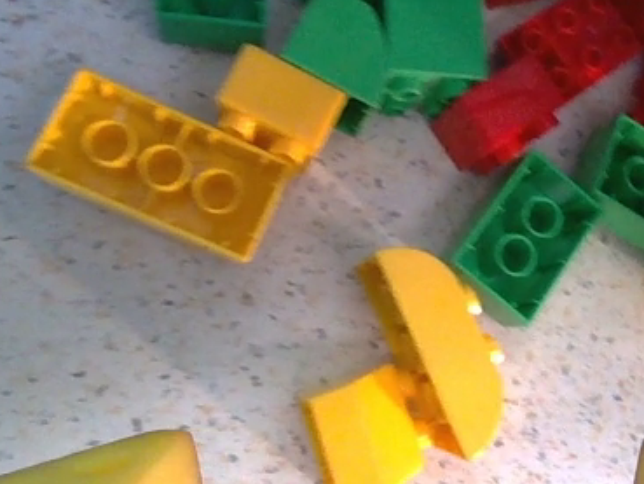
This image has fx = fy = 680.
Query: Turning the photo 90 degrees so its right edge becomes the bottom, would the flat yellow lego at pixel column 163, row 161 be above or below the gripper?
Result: above
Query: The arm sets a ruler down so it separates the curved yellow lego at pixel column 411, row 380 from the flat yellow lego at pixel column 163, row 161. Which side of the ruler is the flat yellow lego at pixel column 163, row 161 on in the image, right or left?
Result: left
